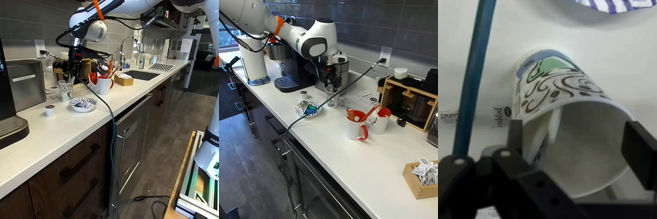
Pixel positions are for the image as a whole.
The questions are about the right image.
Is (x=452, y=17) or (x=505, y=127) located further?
(x=505, y=127)

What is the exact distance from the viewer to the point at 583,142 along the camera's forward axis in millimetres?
232

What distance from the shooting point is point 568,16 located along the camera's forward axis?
0.832 feet

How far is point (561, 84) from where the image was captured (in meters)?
0.188

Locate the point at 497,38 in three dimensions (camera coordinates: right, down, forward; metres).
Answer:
(-0.045, -0.063, 0.251)

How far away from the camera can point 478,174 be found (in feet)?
0.374

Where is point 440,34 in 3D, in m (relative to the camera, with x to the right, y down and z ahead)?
(-0.092, -0.065, 0.239)

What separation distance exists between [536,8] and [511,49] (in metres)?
0.043

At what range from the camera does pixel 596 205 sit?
0.319 feet

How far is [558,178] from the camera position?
22.2 centimetres

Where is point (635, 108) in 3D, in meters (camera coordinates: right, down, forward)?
(0.097, -0.001, 0.330)

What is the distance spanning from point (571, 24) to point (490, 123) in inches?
5.14

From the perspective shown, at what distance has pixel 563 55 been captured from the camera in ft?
0.823

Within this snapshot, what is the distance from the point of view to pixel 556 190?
0.305ft

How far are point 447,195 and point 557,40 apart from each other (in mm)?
200

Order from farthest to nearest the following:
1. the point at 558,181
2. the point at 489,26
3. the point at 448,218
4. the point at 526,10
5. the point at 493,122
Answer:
1. the point at 493,122
2. the point at 526,10
3. the point at 558,181
4. the point at 489,26
5. the point at 448,218

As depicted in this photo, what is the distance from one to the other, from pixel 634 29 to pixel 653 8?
2.3 centimetres

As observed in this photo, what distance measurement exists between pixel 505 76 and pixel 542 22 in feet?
0.203

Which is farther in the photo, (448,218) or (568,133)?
(568,133)

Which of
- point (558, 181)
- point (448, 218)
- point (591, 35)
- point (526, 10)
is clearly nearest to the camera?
point (448, 218)

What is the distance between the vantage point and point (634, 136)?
6.09 inches

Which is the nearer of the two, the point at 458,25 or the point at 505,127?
the point at 458,25

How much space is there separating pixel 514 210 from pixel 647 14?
0.229m
